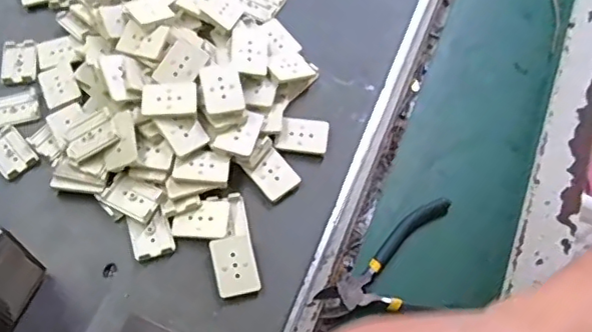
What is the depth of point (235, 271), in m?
0.370
